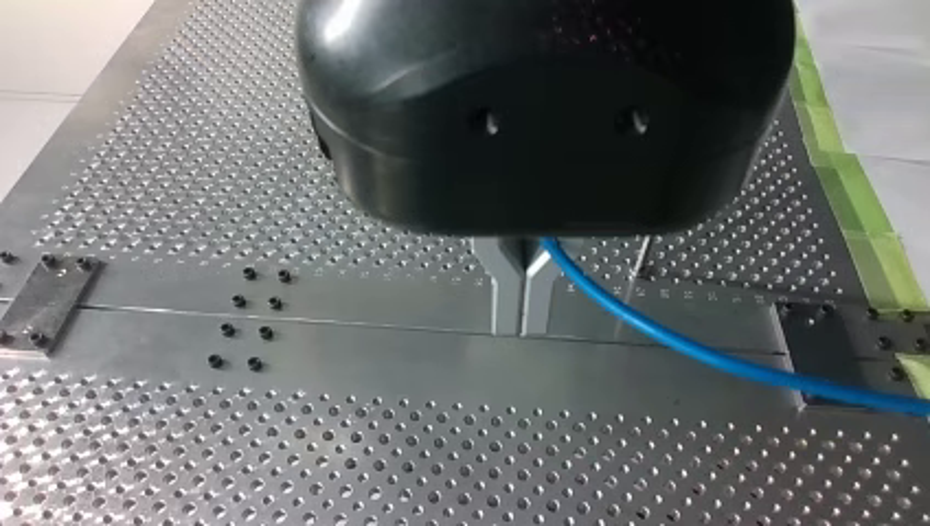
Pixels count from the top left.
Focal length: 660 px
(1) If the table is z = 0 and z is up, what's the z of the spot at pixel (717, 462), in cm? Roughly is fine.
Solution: 0 centimetres
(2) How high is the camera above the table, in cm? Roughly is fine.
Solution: 44 centimetres
